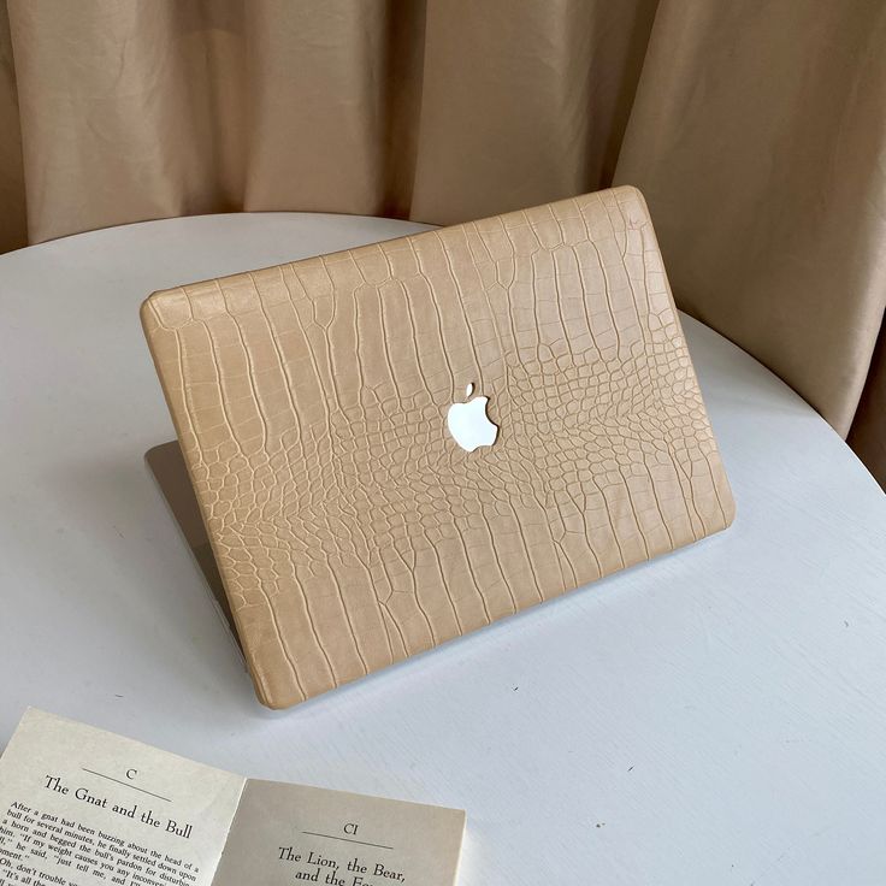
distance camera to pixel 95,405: 1019 mm
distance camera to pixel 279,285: 850 mm
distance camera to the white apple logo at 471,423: 903 mm
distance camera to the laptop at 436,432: 889 mm
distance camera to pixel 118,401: 1022 mm
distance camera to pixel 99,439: 998 mm
